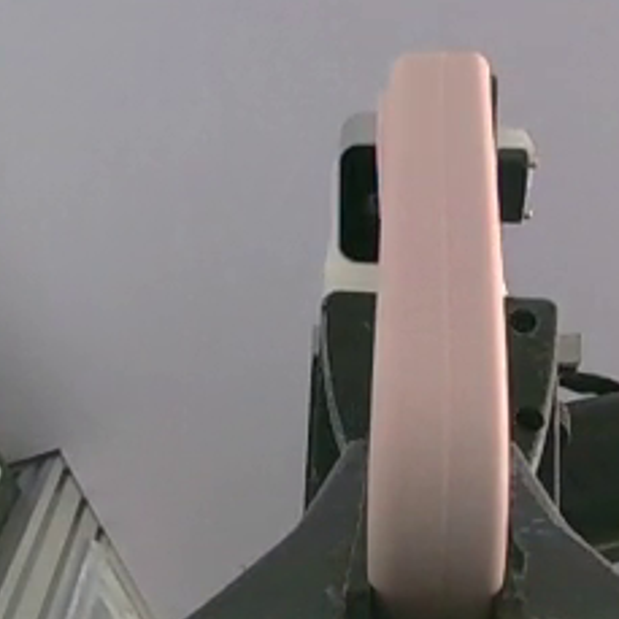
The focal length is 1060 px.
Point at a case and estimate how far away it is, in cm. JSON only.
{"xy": [439, 355], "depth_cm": 9.9}
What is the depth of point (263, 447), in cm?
82.3
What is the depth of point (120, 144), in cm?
70.6
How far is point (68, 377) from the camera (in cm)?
77.6
